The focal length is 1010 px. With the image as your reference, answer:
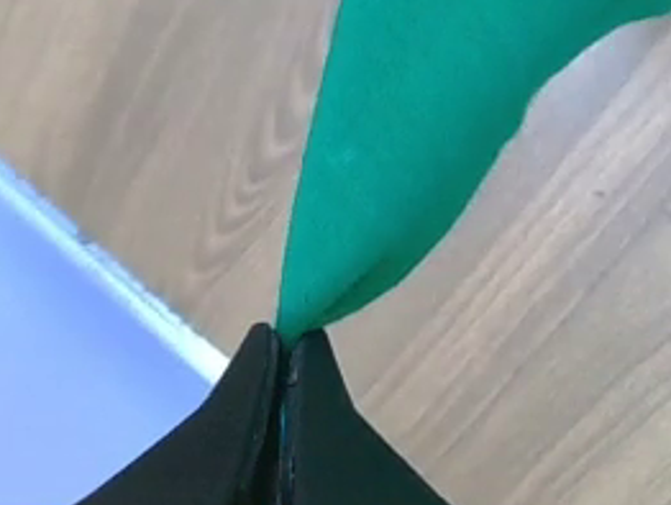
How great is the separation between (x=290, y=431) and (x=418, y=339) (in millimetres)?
291

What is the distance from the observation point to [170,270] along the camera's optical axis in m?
0.425

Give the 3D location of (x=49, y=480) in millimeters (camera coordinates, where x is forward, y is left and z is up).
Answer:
(423, 120, -96)

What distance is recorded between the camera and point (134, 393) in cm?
45.3

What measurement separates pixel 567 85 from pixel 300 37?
0.320 feet

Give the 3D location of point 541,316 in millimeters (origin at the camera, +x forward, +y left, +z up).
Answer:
(365, -75, -23)

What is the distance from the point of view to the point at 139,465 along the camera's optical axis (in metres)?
0.093

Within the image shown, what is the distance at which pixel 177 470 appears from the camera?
3.57 inches

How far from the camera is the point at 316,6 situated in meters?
0.356

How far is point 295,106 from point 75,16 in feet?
0.331

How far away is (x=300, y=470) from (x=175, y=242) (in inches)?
13.18

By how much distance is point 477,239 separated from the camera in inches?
14.34

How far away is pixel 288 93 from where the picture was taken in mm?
374

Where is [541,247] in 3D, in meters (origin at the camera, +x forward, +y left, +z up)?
(0.356, -0.073, 0.002)

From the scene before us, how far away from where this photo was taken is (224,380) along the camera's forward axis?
4.64 inches

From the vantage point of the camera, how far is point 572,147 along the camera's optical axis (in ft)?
1.110

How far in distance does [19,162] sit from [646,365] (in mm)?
273
